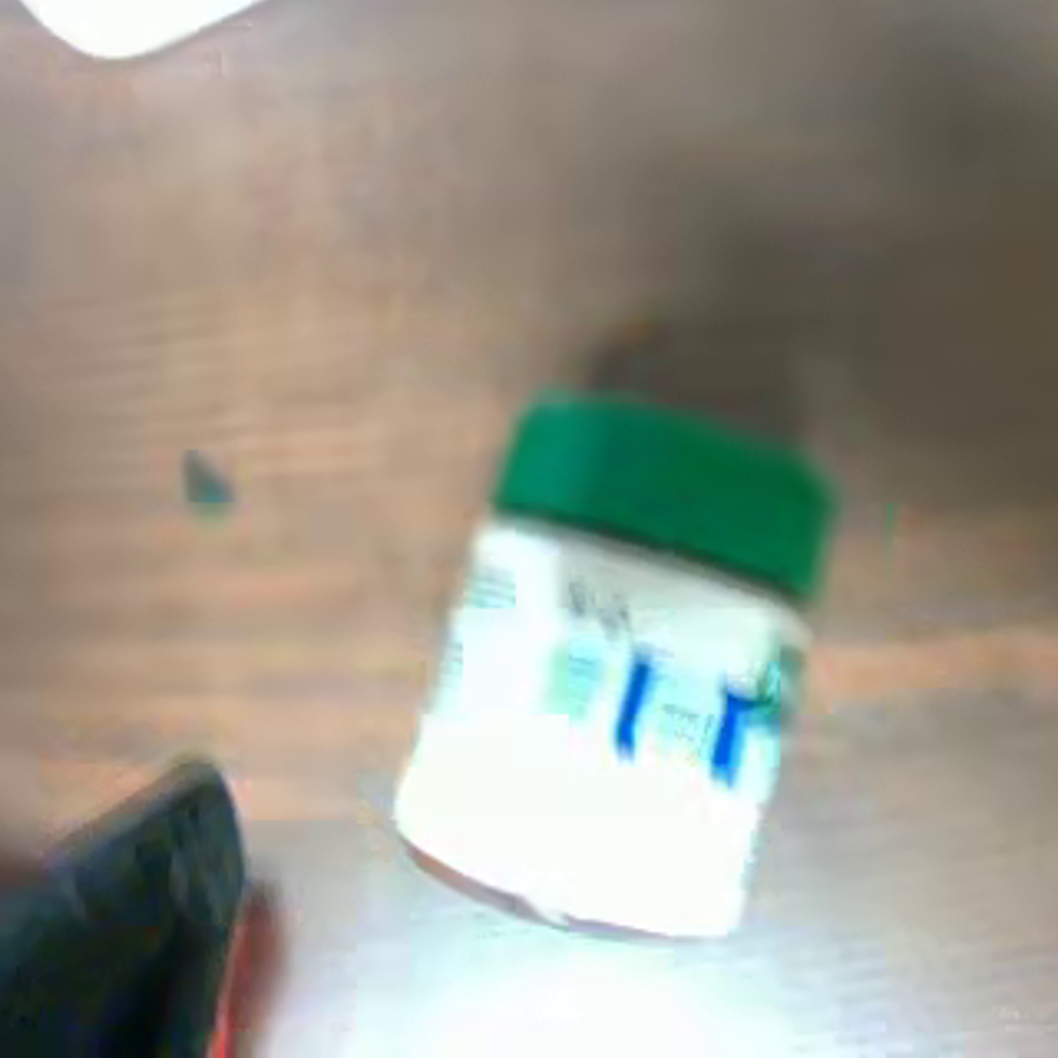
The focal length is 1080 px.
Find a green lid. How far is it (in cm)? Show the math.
Pixel: (626, 467)
Endpoints: (515, 439), (829, 532)
Apparent size = sqrt((829 - 515)^2 + (532 - 439)^2) = 327 px
Real size ≈ 6.1 cm
Distance from the camera = focal length * real size / apparent size = 1080 * 6.1 / 327 = 20.1 cm
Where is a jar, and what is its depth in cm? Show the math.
Pixel: (590, 775)
Endpoints: (552, 917), (684, 415)
Apparent size = sqrt((684 - 552)^2 + (917 - 415)^2) = 519 px
Real size ≈ 8.8 cm
Distance from the camera = focal length * real size / apparent size = 1080 * 8.8 / 519 = 18.3 cm
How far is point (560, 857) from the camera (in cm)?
17.5
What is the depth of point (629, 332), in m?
0.262
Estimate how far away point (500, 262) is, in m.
0.268
